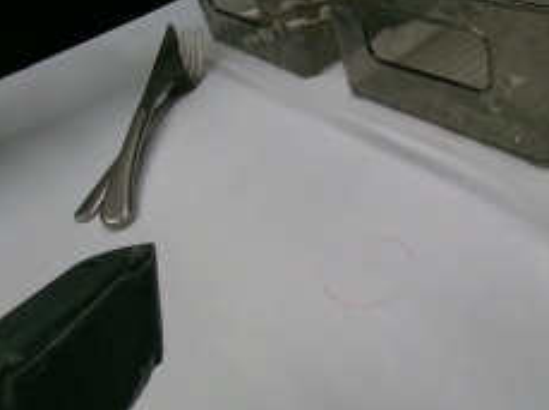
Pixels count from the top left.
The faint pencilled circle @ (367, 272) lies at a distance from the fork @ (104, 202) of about 17.3 centimeters.
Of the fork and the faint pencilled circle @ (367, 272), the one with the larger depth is the fork.
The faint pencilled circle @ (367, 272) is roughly 4.0 centimeters across.
